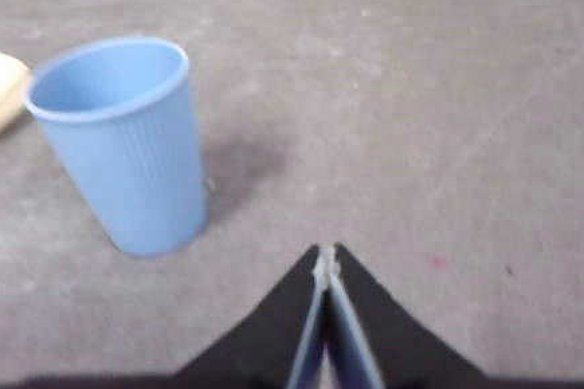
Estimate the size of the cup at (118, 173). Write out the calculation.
Real span ≈ 11.7 cm
Opposite edges: (102, 41), (128, 253)
Apparent span = √((128 - 102)² + (253 - 41)²) = 214 px
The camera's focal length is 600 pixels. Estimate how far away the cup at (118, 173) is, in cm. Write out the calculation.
Distance from the camera = focal length · real span / apparent span = 600 · 11.7 / 214 = 32.8 cm
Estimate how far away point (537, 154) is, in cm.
37.9
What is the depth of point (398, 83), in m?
0.47
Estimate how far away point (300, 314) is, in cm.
9.6
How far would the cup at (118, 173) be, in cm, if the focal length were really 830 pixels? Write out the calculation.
Distance from the camera = focal length · real span / apparent span = 830 · 11.7 / 214 = 45.4 cm
